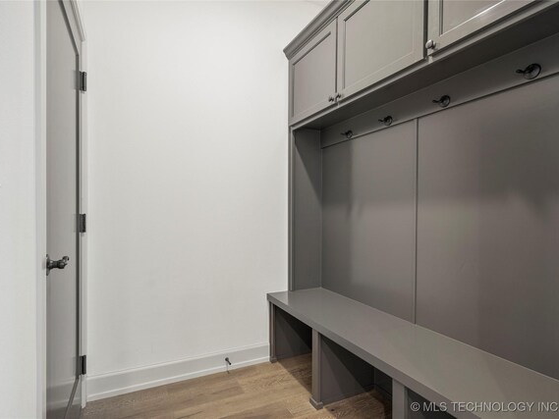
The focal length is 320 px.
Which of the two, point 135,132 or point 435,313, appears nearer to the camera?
point 435,313

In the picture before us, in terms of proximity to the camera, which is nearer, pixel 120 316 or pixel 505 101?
pixel 505 101

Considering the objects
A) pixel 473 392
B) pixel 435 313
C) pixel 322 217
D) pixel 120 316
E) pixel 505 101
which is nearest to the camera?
pixel 473 392

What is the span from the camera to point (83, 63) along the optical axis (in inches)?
72.8

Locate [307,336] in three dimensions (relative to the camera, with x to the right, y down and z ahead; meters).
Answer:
(0.21, 0.99, 2.52)

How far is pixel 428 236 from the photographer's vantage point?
1700 millimetres

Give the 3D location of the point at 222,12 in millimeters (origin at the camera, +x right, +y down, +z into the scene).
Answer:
(-402, -1388, 2255)

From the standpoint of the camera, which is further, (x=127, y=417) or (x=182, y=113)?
(x=182, y=113)

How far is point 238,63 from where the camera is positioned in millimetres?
2313

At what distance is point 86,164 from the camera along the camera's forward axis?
6.19 feet

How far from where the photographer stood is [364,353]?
59.2 inches

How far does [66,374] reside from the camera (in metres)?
1.44

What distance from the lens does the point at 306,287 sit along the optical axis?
8.26 feet

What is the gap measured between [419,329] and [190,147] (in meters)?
1.77

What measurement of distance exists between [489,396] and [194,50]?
95.0 inches

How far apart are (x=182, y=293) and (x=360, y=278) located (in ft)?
3.94

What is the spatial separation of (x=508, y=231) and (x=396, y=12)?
1.12 m

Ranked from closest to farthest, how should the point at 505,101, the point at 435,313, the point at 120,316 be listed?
the point at 505,101, the point at 435,313, the point at 120,316

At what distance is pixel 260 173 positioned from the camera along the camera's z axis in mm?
2409

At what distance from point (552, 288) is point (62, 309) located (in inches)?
77.8

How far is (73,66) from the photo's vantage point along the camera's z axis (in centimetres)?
161

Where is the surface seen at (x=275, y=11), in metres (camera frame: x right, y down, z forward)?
(-0.03, -1.51, 2.45)

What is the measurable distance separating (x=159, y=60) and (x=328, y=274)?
75.1 inches
